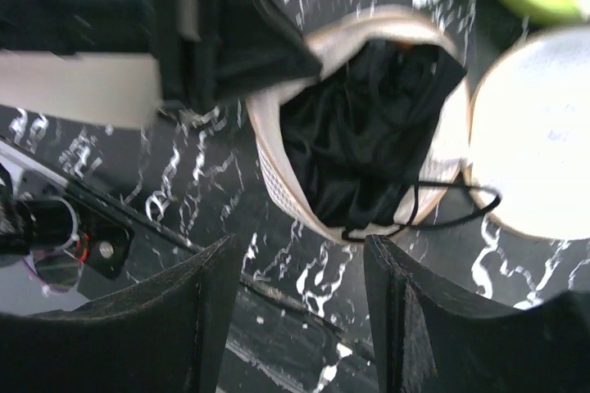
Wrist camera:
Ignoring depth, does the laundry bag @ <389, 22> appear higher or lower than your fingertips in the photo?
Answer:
higher
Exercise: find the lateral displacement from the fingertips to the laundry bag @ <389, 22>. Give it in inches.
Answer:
right: 2.1
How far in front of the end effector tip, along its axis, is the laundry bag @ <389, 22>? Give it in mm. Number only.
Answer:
144
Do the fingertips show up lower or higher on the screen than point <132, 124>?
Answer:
lower
